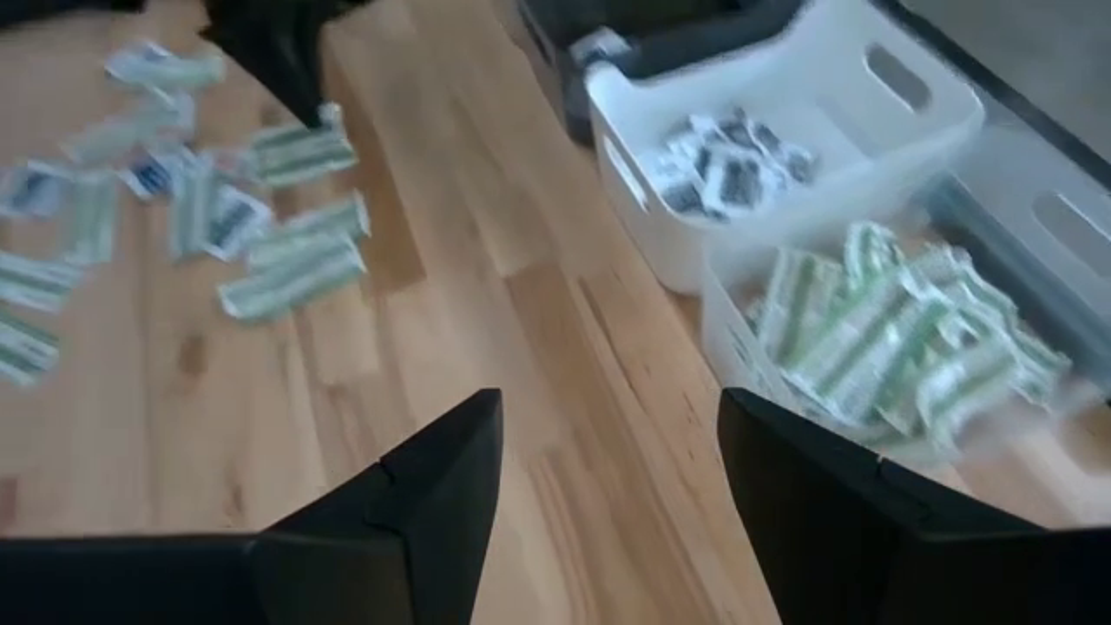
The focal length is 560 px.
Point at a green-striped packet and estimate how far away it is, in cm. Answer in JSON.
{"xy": [295, 280], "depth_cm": 37.1}
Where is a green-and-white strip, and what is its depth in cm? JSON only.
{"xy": [91, 216], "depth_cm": 41.0}
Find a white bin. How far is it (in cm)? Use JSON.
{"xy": [842, 84], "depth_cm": 38.7}
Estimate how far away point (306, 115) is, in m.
0.376
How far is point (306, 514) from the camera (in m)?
0.061
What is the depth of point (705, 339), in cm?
31.6
